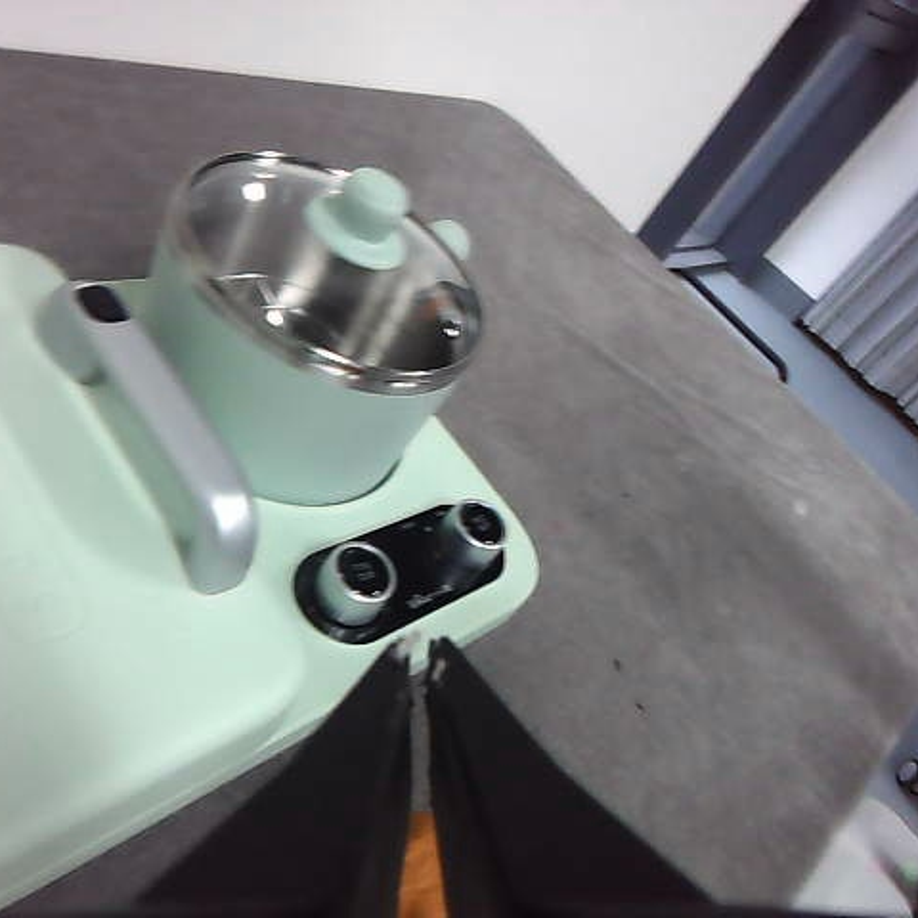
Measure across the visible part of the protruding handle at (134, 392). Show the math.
True size ≈ 13.7 cm
Endpoints: (67, 283), (245, 573)
Size in pixels = √((245 - 67)² + (573 - 283)²) = 340 px
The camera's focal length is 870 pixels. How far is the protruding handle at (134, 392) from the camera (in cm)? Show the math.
Distance from the camera = focal length · true size / size in pixels = 870 · 13.7 / 340 = 35.1 cm
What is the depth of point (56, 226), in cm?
55.7
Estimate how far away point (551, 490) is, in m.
0.620
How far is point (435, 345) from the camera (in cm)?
41.9
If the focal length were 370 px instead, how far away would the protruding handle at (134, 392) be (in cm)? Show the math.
Distance from the camera = focal length · true size / size in pixels = 370 · 13.7 / 340 = 14.9 cm
